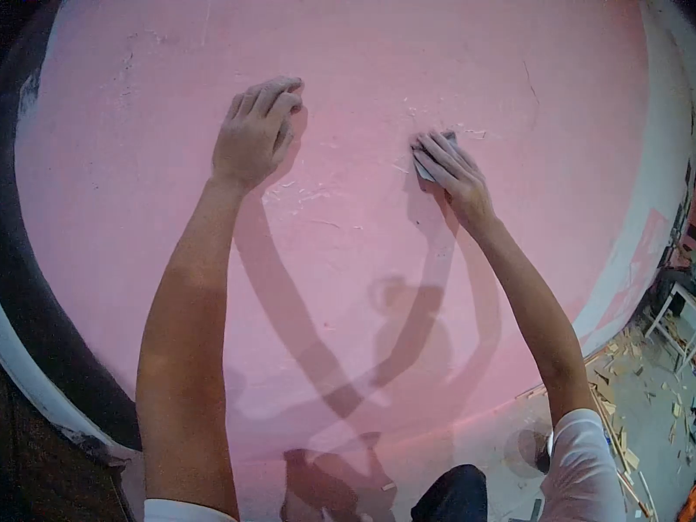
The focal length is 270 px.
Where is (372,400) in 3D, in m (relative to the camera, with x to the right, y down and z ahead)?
(0.073, 0.443, 0.767)

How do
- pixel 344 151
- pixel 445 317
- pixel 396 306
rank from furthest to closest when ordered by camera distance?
pixel 445 317 > pixel 396 306 > pixel 344 151

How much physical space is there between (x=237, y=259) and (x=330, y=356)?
0.324 meters

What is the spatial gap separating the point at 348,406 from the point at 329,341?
352 mm

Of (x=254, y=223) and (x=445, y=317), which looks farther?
(x=445, y=317)

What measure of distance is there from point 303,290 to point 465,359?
2.082 feet

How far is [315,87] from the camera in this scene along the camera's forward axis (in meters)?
0.334

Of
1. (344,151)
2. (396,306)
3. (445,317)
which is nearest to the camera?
(344,151)

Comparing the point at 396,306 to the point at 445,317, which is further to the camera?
the point at 445,317

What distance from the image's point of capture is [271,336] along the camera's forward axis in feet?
1.715

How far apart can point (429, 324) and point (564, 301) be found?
8.821ft

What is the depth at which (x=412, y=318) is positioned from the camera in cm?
58.7

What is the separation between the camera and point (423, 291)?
1.799 ft

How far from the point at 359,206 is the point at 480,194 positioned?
0.188 metres

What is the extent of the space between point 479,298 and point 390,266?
0.296 meters

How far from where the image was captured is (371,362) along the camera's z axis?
643 millimetres

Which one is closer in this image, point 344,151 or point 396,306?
point 344,151

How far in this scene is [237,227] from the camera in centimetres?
38.8

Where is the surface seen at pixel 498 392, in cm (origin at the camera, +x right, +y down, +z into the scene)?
(78.2, 68.7, 111.2)

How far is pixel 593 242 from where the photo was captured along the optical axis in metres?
1.783

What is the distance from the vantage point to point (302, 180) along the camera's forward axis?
0.377 metres

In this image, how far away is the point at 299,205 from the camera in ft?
1.297

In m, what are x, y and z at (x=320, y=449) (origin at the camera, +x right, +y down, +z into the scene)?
(-0.137, 0.843, 0.979)
